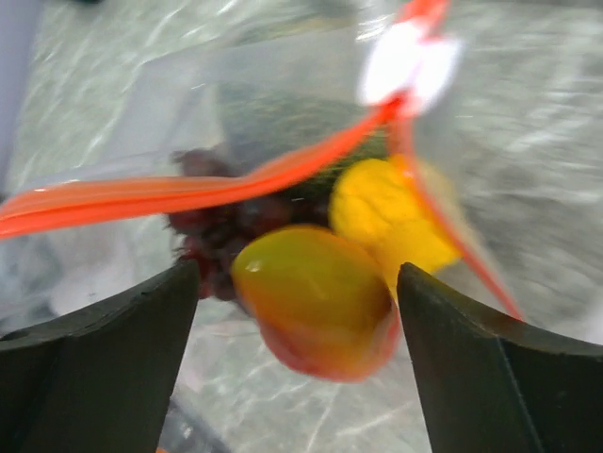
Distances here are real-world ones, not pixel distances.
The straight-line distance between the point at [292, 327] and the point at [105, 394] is 2.6 in.
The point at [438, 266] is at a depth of 6.7 in.
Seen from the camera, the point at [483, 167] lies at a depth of 9.6 in.
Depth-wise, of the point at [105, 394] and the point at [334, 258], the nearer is the point at [105, 394].
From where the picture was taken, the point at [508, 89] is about 9.2 in away.
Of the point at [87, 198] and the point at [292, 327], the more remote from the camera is the point at [292, 327].
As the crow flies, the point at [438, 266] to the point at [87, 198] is 5.7 in.
